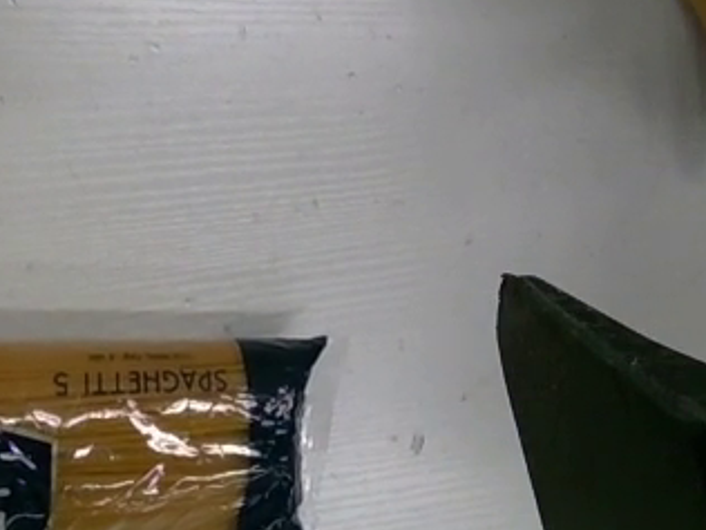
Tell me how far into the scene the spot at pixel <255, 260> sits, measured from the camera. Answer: 326 millimeters
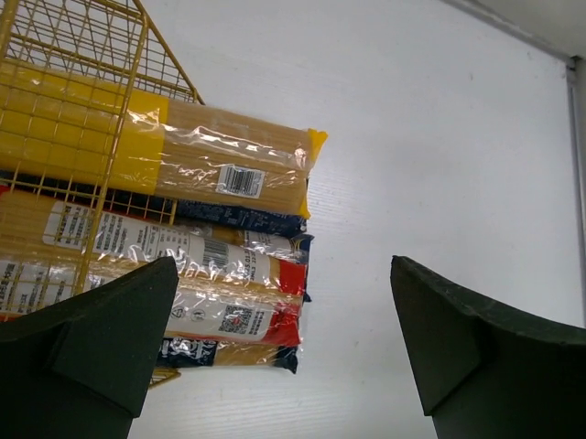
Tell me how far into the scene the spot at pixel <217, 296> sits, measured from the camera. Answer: 281 millimeters
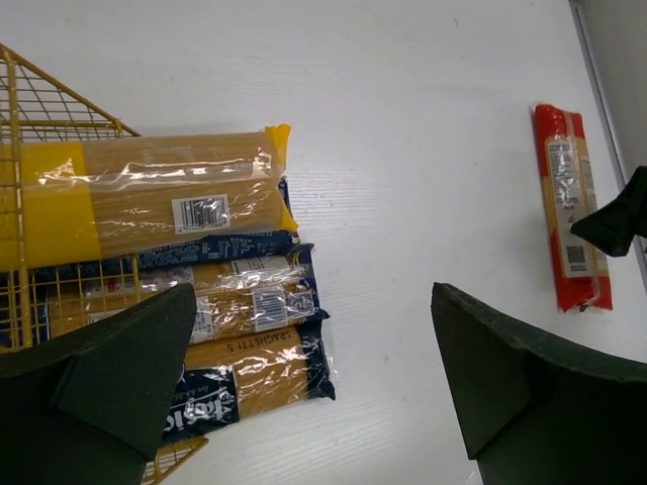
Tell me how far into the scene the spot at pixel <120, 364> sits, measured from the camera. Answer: 97 millimeters
